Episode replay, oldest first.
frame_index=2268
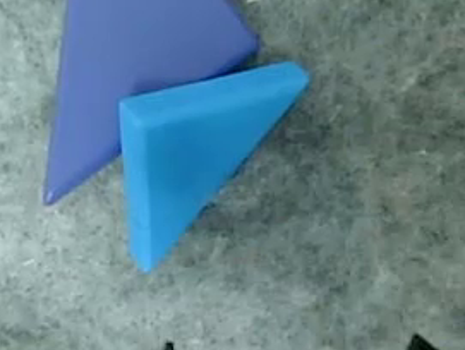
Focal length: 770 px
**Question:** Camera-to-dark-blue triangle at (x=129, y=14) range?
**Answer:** 143 mm

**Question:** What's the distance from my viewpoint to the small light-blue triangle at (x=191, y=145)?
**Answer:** 138 mm

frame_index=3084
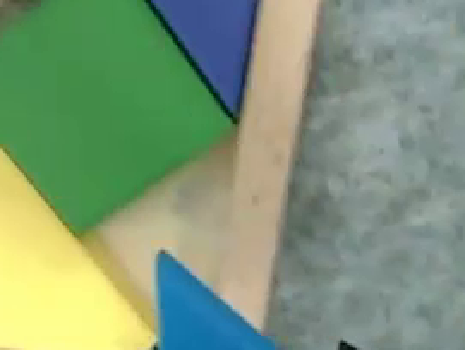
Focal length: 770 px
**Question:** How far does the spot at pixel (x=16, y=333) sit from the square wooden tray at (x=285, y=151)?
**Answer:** 62 mm

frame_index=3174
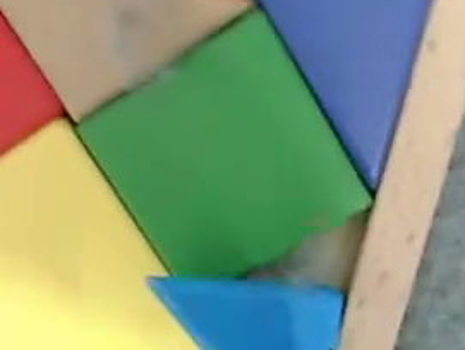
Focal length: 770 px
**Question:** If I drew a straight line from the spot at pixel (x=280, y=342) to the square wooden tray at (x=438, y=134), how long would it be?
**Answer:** 44 mm

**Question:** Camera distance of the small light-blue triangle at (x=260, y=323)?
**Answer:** 133 mm

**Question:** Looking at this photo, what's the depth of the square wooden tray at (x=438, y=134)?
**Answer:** 126 mm

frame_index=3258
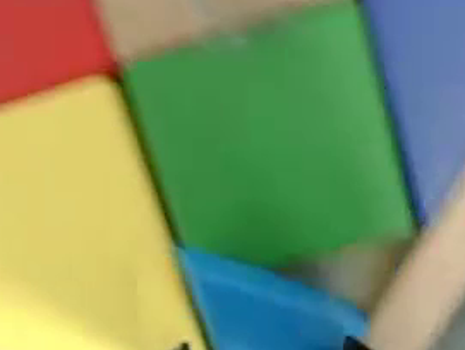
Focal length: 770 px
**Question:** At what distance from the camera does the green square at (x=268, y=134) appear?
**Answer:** 125 mm

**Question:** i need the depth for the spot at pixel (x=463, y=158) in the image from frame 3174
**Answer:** 131 mm

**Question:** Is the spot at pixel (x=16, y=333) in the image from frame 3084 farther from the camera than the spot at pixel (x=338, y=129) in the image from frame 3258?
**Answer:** yep

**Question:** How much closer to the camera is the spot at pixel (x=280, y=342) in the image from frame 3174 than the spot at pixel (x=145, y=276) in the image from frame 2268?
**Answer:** 21 mm

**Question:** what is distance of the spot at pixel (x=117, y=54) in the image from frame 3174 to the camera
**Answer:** 126 mm

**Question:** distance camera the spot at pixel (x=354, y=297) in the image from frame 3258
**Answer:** 131 mm

